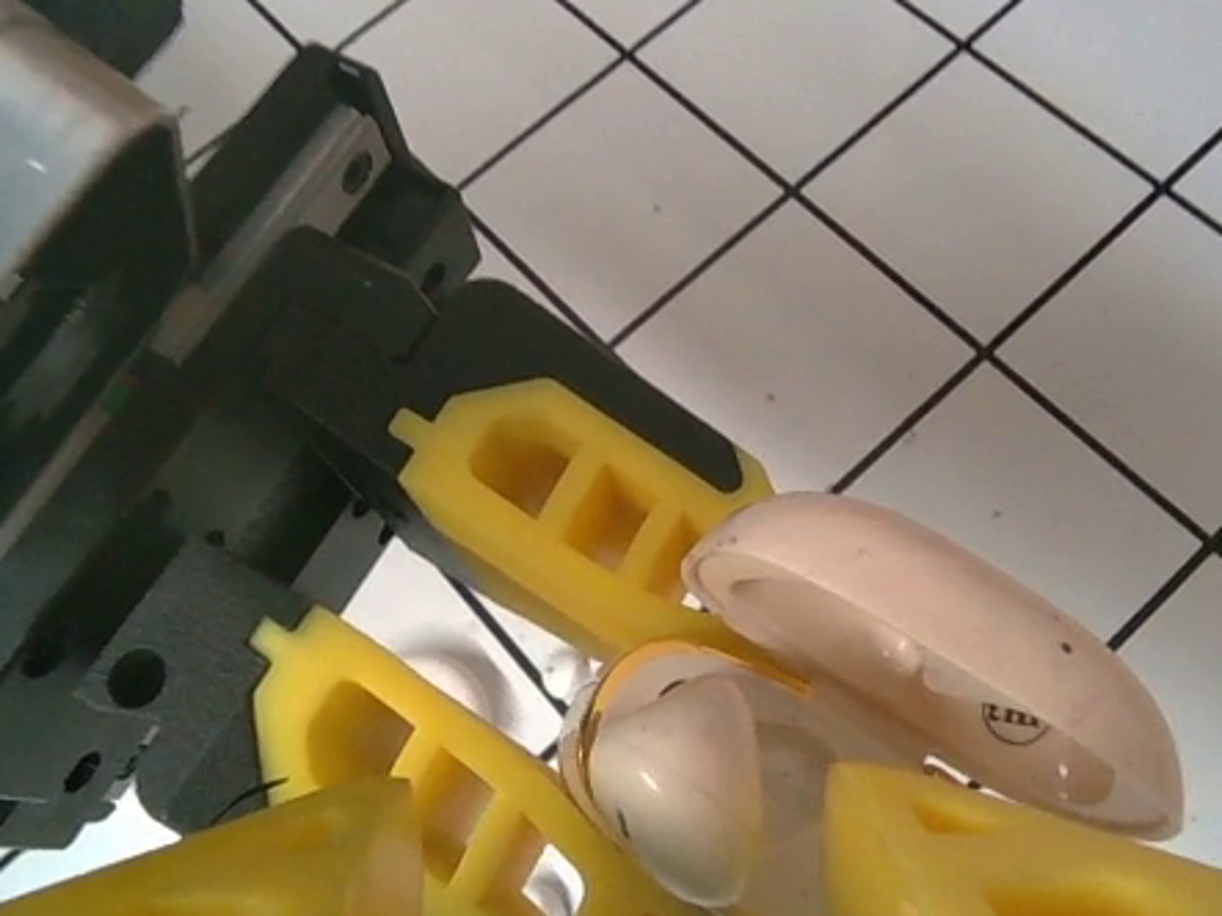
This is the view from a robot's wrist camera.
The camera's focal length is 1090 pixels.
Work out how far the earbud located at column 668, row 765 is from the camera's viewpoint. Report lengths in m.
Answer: Approximately 0.101 metres
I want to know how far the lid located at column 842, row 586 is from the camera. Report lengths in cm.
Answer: Approximately 10.0 centimetres
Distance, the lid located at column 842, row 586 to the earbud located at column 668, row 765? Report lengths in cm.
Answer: Approximately 2.3 centimetres
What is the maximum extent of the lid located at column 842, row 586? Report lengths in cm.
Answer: Approximately 4.8 centimetres
